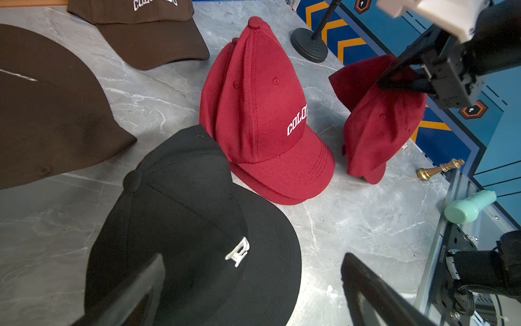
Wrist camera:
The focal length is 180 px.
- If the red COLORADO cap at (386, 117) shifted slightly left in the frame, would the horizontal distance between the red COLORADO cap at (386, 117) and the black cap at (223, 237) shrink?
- Yes.
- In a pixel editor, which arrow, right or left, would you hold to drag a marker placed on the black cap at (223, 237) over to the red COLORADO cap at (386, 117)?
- Right.
